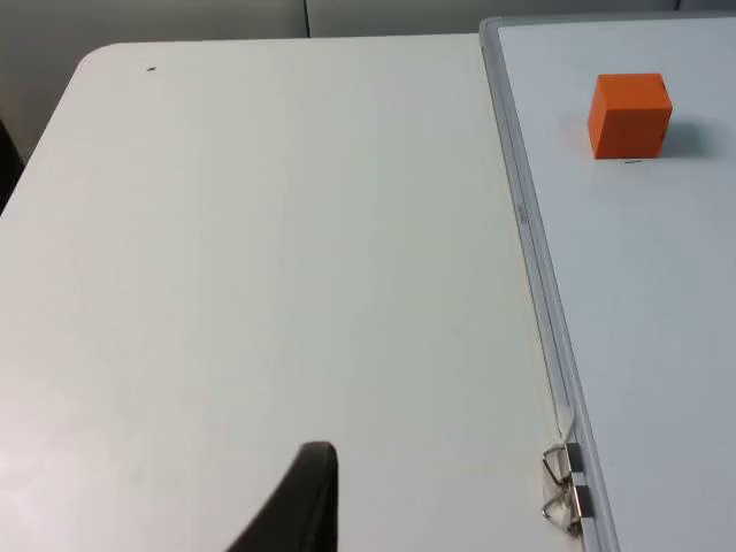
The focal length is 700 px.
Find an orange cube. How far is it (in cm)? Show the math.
Pixel: (629, 115)
Endpoints: (630, 74), (630, 159)
Size in the image = 159 - 74 = 85 px
Real size: about 6.7 cm
Depth = focal length * real size / size in the image = 700 * 6.7 / 85 = 55.2 cm
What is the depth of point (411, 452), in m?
0.43
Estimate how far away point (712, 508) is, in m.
0.39
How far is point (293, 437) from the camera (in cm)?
43.9
